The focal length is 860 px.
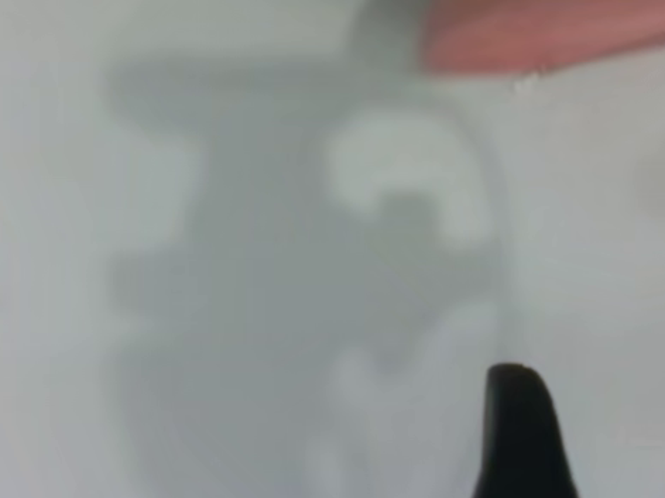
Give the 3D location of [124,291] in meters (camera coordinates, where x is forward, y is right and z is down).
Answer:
(0.358, -0.084, 0.017)

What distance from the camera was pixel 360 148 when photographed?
35.4 centimetres

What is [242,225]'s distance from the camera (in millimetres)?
356

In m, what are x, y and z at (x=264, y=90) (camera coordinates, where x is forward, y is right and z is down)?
(0.350, -0.027, -0.064)

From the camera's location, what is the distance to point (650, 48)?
0.354m

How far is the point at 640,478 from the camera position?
0.376 m

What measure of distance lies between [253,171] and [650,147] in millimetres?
166

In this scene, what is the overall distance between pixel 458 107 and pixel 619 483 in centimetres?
17.8

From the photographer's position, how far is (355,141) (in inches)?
13.93

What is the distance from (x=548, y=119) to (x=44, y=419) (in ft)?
0.792

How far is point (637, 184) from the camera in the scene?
14.19 inches

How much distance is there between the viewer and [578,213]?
361mm

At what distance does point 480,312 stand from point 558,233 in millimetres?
47

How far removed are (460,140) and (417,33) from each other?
1.86 inches

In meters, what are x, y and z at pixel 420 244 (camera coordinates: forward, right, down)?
(0.360, 0.037, -0.002)

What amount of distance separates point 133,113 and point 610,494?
258 mm

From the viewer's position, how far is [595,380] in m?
0.370

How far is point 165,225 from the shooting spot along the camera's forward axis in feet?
1.165
